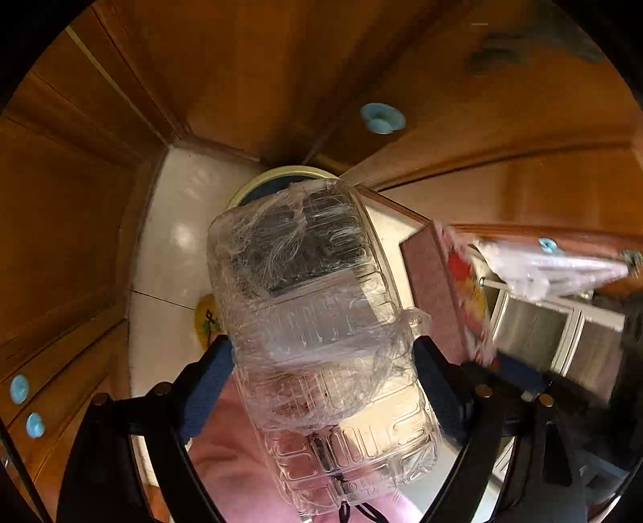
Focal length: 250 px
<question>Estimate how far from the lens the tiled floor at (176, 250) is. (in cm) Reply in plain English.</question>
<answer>Seen from the camera, the tiled floor at (176, 250) lies at a depth of 50.4 cm.</answer>
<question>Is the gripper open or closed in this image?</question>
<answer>The gripper is open, with its jaws spread apart around the clear plastic.</answer>
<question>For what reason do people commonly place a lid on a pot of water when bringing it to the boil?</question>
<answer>A lid retains heat, so the water boils sooner.</answer>
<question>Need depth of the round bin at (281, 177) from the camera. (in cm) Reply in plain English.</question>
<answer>The camera is separated from the round bin at (281, 177) by 32.3 cm.</answer>
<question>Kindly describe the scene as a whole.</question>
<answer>The view looks down on a pale tiled floor surrounded by brown wooden cabinets with light blue round knobs. Clear, crinkled plastic packaging occupies the centre, between the dark arms of a gripper, with the rim of a round container partly visible behind it. Pink fabric appears at the bottom, and a white-framed object with panels stands on the right.</answer>
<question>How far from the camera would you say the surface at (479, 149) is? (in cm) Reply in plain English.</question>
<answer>From the look of it, the surface at (479, 149) is 17.0 cm from the camera.</answer>
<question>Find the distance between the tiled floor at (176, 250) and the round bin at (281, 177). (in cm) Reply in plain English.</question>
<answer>The round bin at (281, 177) lies at a distance from the tiled floor at (176, 250) of about 34.1 cm.</answer>
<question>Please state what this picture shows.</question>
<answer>The picture shows clear plastic packaging held between the dark jaws of a gripper, above a pale tiled floor and beside brown wooden cabinets.</answer>
